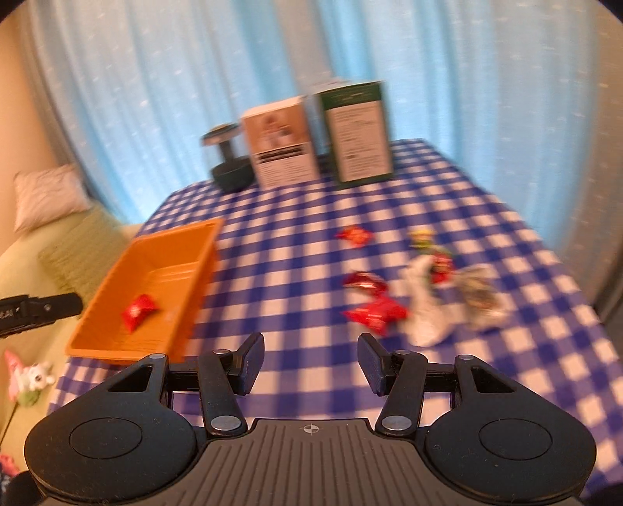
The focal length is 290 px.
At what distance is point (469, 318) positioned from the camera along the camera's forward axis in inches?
11.19

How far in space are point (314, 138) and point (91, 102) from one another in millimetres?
1157

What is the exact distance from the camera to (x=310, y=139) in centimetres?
58.5

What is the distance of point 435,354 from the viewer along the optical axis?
0.893 feet

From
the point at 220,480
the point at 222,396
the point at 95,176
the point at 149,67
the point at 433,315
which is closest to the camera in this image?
the point at 220,480

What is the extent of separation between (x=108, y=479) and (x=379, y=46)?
867mm

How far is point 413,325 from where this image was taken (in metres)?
0.304

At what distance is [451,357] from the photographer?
0.264 m

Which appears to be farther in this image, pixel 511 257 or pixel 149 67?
pixel 149 67

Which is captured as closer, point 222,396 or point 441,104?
point 222,396

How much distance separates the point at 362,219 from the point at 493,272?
23.1cm

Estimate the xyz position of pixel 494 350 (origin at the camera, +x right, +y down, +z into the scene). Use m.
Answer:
(0.192, 0.084, 0.253)

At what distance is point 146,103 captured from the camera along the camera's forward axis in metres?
0.857

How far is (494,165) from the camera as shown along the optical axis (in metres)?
0.744

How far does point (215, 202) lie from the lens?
68.8 cm

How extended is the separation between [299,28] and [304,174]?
16.19 inches

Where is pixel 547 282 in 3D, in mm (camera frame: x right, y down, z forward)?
(308, 16, 287)

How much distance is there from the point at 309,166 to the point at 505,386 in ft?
2.032

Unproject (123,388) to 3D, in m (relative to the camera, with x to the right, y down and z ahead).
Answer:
(-0.055, 0.035, 0.067)

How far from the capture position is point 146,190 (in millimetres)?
1212

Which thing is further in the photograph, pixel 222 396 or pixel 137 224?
pixel 137 224

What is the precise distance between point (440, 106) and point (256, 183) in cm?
58.4

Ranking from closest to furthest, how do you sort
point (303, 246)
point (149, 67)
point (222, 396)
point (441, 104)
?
point (222, 396) < point (303, 246) < point (441, 104) < point (149, 67)
